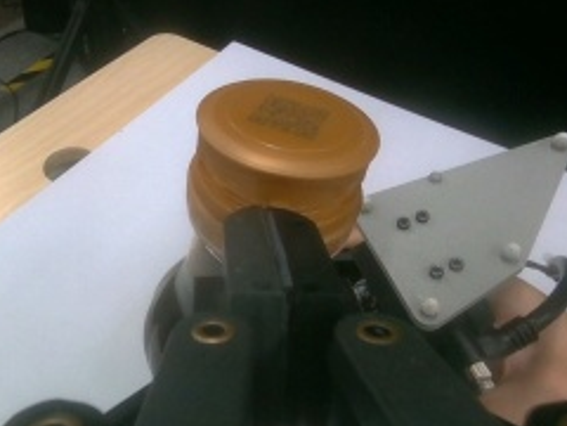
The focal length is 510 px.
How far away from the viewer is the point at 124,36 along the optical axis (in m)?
1.469

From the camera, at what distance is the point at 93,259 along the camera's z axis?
14.23 inches

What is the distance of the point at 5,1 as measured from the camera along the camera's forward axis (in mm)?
1869

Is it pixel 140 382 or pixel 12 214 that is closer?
pixel 140 382

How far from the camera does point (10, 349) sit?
0.304 meters

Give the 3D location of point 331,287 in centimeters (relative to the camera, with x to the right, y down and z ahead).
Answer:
(0.7, 1.2, 8.4)

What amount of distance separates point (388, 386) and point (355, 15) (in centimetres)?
102.8

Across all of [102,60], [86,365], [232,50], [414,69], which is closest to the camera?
[86,365]

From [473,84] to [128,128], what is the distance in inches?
28.18

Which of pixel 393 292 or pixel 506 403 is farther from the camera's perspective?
pixel 506 403

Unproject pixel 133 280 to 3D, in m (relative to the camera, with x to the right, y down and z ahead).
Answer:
(-0.108, 0.048, 0.356)

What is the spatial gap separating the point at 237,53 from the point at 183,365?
560mm

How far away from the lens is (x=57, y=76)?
139.0 centimetres

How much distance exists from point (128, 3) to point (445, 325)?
4.575 ft

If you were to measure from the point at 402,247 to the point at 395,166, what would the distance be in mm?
327

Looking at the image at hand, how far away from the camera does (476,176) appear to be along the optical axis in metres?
0.190

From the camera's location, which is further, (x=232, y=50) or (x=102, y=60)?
(x=102, y=60)

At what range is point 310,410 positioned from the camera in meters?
0.084

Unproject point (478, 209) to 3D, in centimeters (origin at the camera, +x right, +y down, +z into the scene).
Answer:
(6.4, -0.1, 18.1)

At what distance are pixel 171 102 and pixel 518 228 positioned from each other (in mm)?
393

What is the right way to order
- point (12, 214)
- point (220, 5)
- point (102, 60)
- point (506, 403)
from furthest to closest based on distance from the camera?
point (102, 60) → point (220, 5) → point (12, 214) → point (506, 403)

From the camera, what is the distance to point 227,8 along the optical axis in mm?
1164

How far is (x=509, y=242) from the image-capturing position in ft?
0.562
